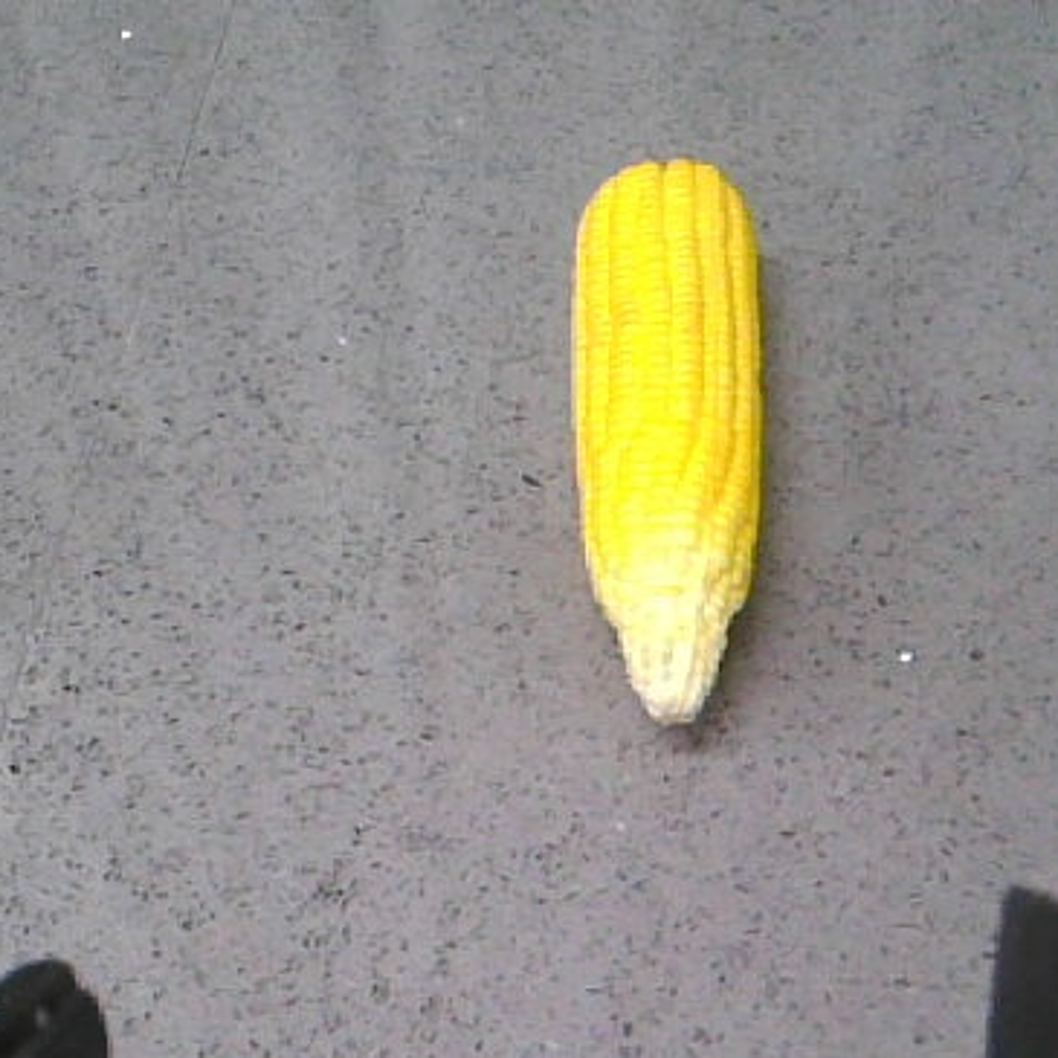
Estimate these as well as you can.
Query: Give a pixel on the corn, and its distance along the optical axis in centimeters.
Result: (673,404), 34.5 centimeters
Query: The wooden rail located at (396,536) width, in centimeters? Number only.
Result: wooden rail not visible
